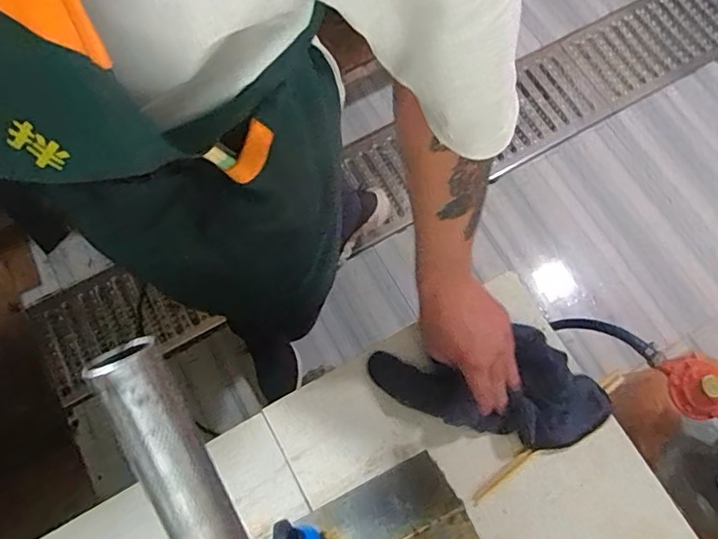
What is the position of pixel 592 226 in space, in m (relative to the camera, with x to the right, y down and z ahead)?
(0.654, -0.120, 1.459)

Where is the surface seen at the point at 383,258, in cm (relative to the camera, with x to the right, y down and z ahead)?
(7.0, -2.9, 146.9)

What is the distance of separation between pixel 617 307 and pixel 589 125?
0.551 m

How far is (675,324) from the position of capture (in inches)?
53.86

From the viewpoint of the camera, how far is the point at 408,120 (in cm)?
43.0

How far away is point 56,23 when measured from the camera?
20.5 centimetres

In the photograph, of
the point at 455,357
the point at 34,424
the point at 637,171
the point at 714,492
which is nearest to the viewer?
the point at 455,357

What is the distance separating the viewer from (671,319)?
1.370m

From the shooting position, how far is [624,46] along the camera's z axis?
1.660m

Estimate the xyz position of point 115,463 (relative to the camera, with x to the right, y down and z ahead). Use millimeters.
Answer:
(-579, 463, 1285)

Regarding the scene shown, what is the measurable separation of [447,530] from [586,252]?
115.9 centimetres

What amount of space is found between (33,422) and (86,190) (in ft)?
3.754

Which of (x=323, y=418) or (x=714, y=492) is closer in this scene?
(x=323, y=418)

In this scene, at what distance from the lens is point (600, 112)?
1.573 metres

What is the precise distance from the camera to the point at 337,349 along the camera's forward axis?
136.6cm

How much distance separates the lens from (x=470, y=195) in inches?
18.16

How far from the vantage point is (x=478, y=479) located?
22.80 inches

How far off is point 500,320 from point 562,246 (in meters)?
0.992

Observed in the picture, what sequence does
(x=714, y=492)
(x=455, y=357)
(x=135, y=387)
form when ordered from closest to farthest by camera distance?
1. (x=135, y=387)
2. (x=455, y=357)
3. (x=714, y=492)

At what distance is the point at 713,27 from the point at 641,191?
68.6 centimetres

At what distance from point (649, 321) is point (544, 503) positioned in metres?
0.971

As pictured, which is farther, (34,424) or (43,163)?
(34,424)

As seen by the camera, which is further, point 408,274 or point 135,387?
point 408,274
